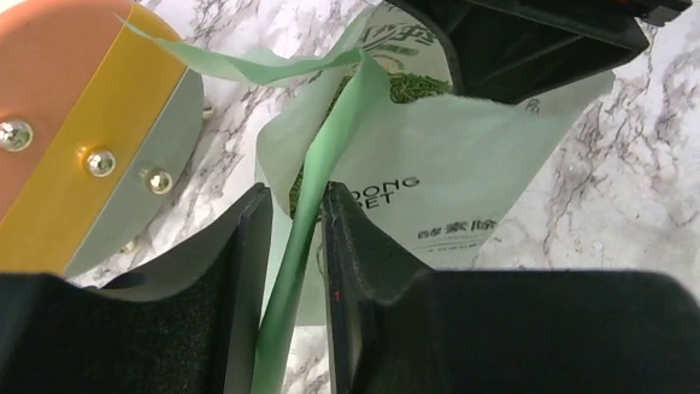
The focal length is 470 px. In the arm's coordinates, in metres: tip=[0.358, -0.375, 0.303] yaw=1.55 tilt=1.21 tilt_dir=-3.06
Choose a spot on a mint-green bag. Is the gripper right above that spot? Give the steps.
Mint-green bag: at (436, 169)
Going straight down, the gripper lands at: (296, 192)
Gap right in the image ≈ 0.044 m
Gap up in the image ≈ 0.018 m
Image right, in the arm's axes = (cos(yaw), sin(yaw)) = (cos(1.55), sin(1.55)) = (0.021, 1.000)
Image up, in the arm's axes = (-sin(yaw), cos(yaw)) = (-1.000, 0.021)
Move = gap right × image right + gap up × image up = 0.044 × (0.021, 1.000) + 0.018 × (-1.000, 0.021) = (-0.017, 0.044) m
New position = tip + move = (0.358, -0.375) + (-0.017, 0.044) = (0.341, -0.331) m
Length of the move = √((-0.017)² + 0.044²) = 0.047 m
Lined up (within 0.02 m)? 0.047 ≥ 0.02, so no
